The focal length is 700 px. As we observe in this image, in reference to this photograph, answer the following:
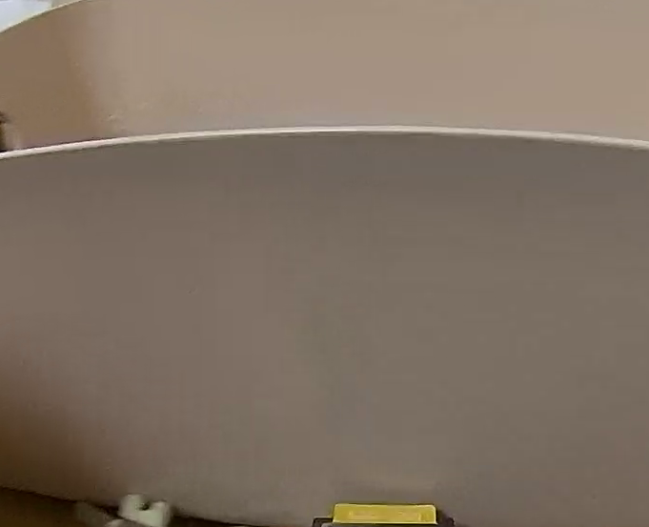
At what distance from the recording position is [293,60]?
30.9 cm

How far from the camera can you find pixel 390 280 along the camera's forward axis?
0.388ft

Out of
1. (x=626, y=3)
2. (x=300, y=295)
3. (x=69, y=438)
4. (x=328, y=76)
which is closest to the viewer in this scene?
(x=300, y=295)

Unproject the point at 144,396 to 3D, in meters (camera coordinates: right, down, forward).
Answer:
(-0.040, 0.027, 0.150)

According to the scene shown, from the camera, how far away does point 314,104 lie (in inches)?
12.42

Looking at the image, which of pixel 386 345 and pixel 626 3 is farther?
pixel 626 3

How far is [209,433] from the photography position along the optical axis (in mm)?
153

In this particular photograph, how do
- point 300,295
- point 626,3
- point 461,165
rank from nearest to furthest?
1. point 461,165
2. point 300,295
3. point 626,3

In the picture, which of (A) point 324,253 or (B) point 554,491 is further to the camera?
(B) point 554,491

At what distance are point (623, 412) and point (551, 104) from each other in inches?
7.45

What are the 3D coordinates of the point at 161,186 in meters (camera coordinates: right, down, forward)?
(-0.027, -0.014, 0.116)

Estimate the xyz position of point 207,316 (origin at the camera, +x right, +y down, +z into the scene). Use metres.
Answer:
(-0.022, 0.009, 0.132)

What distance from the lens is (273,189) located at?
11.2cm

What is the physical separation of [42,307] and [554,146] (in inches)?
4.05

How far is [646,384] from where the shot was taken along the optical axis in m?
0.122

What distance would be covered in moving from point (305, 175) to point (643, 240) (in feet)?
0.175

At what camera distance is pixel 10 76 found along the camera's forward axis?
0.281 meters

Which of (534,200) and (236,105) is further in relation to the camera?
(236,105)

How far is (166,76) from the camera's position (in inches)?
12.73

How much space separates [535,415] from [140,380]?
0.269 feet

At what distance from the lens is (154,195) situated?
117mm

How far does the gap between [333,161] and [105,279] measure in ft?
0.170

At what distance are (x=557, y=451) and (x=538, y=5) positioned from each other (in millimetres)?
202
